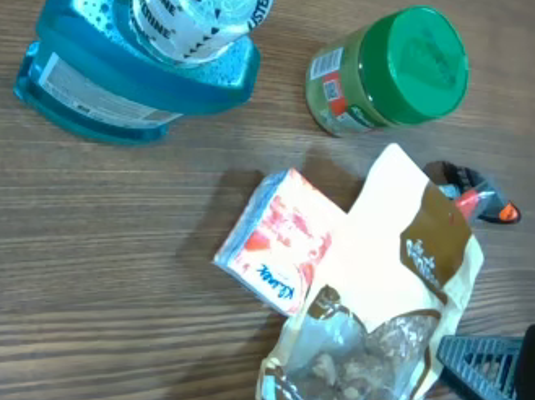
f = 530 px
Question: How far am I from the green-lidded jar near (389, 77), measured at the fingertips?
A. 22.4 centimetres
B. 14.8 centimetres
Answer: A

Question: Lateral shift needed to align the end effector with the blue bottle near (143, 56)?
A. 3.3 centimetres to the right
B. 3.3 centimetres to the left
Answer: B

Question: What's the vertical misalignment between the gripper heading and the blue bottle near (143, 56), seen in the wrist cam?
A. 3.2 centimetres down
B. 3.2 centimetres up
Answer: B

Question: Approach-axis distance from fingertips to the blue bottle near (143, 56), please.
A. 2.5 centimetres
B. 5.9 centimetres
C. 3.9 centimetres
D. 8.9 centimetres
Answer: D

